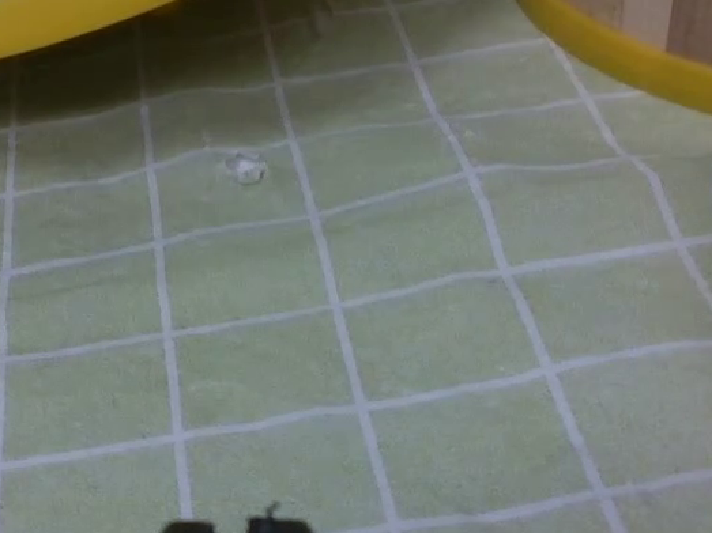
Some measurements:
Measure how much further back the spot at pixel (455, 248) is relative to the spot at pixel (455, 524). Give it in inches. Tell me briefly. Approximately 2.8 in.
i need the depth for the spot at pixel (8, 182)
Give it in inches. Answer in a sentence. The spot at pixel (8, 182) sits about 15.7 in away.
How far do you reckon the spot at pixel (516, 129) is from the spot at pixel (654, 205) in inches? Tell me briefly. Around 2.2 in, point to point.
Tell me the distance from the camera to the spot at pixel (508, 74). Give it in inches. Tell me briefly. 16.7 in from the camera.
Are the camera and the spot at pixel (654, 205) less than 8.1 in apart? no
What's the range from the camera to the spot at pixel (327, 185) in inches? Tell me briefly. 15.1 in.
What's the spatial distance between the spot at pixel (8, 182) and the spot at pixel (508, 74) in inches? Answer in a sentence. The distance is about 6.7 in.
